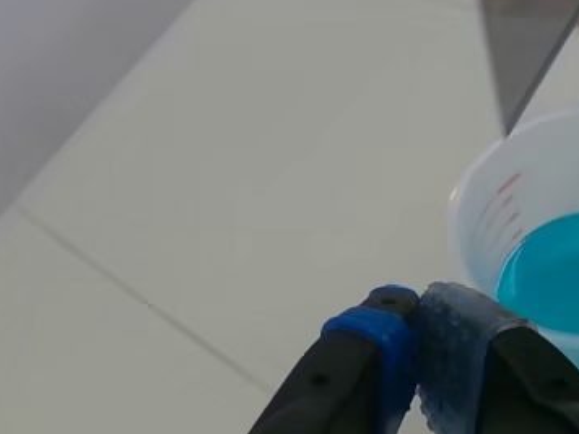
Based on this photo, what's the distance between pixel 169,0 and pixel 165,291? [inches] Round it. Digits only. 15
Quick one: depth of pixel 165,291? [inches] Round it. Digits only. 14
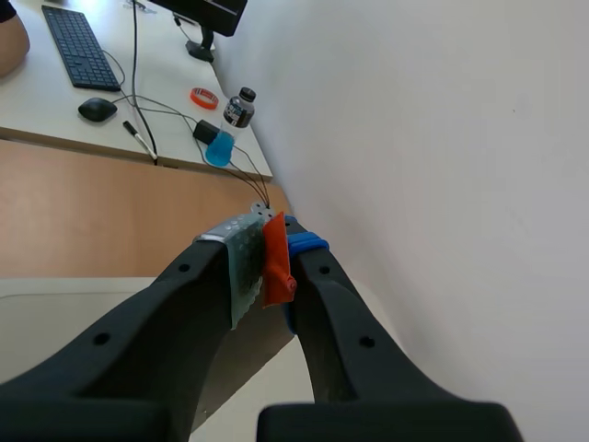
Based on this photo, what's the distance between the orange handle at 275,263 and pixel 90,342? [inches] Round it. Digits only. 2
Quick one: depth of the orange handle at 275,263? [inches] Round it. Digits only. 4
